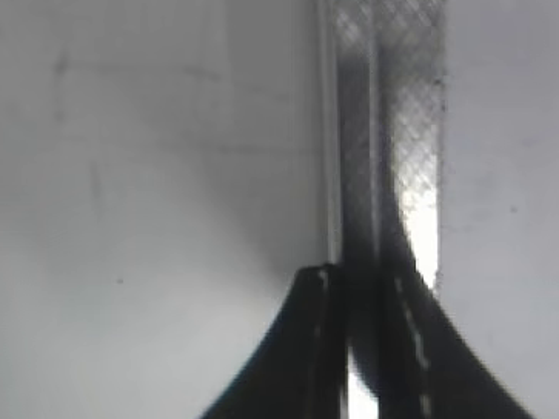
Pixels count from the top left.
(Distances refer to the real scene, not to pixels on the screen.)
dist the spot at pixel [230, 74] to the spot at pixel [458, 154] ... 3.8 centimetres
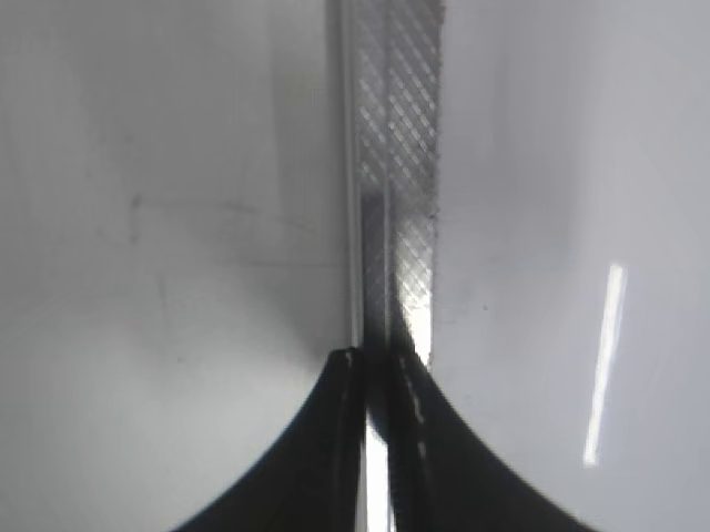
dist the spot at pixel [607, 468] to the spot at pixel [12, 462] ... 14.5 centimetres
